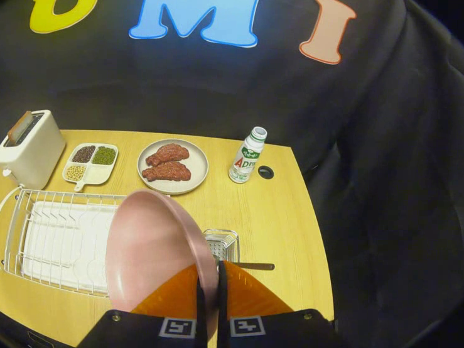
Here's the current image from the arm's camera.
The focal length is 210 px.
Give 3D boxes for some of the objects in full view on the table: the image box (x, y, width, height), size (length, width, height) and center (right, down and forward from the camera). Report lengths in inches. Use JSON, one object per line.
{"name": "white bottle", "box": [229, 126, 38, 57], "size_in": [2.0, 1.7, 7.7], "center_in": [1.3, -1.7, 21.0]}
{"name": "white round plate", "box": [138, 139, 71, 56], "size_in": [7.8, 7.4, 1.0], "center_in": [-6.4, -1.2, 22.6]}

